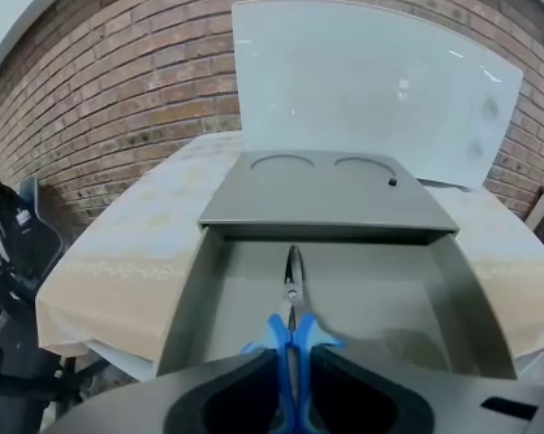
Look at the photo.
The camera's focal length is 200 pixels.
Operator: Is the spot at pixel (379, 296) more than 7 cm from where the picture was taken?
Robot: Yes
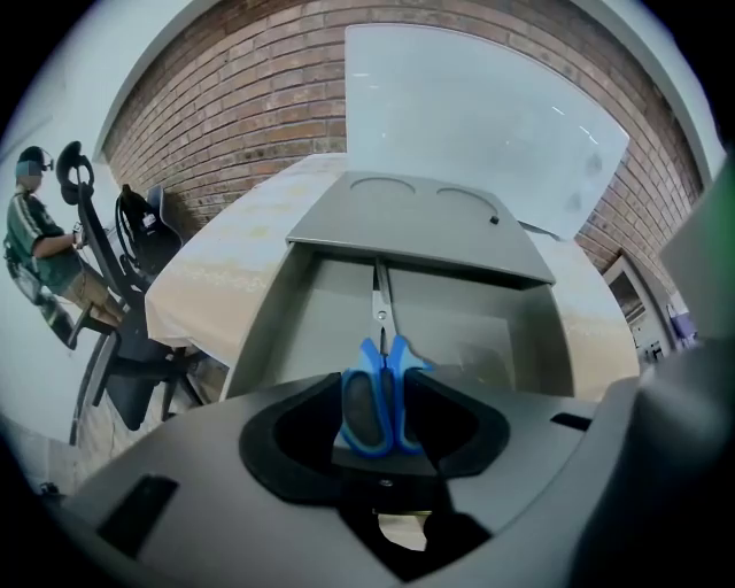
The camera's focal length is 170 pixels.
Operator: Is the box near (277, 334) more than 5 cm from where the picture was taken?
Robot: Yes
